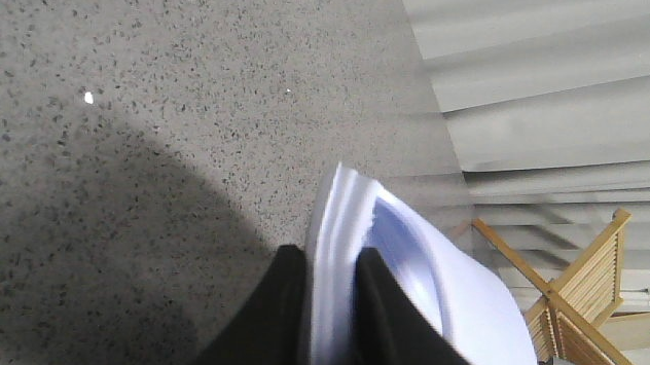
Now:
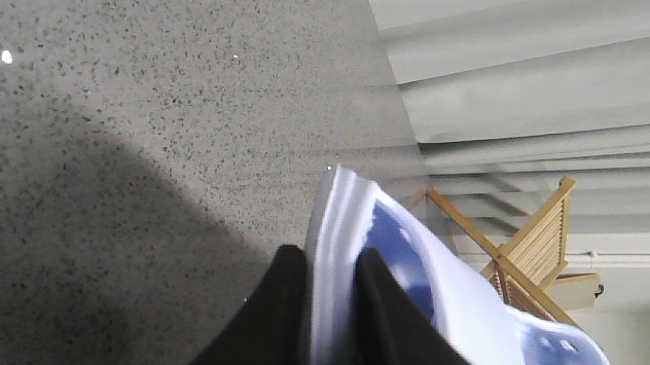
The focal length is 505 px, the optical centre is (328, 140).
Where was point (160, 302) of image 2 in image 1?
[218, 332]
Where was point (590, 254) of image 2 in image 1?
[647, 291]
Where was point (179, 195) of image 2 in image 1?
[236, 226]
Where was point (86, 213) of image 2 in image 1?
[154, 243]
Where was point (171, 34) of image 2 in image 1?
[231, 71]
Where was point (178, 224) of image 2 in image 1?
[235, 254]
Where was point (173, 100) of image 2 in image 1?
[232, 134]
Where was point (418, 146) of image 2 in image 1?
[463, 175]
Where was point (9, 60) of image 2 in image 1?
[91, 100]
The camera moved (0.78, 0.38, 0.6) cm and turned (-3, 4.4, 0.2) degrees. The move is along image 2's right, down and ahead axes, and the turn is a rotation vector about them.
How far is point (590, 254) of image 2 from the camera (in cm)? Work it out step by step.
Same point in image 1: (647, 291)
Lens distortion: small
Without the rotation = (647, 291) rotated by (3, -4.4, -0.2) degrees = (592, 256)
Parallax in x = 592 - 590 = 2 px, too small to triangulate
Estimated depth ~ 137.6 cm
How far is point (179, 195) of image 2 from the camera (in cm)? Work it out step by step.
Same point in image 1: (236, 226)
Lens distortion: small
Without the rotation = (236, 226) rotated by (3, -4.4, -0.2) degrees = (196, 201)
Parallax in x = 196 - 179 = 17 px
Pixels from centre = 196 - 328 = -132 px
Depth = (focal length * move right - pixels from centre * move ahead) / parallax = (505 * 0.78 - (-132) * 0.6) / 17 = (393.9 - (-79.2)) / 17 = 473.1 / 17 = 27.8 cm
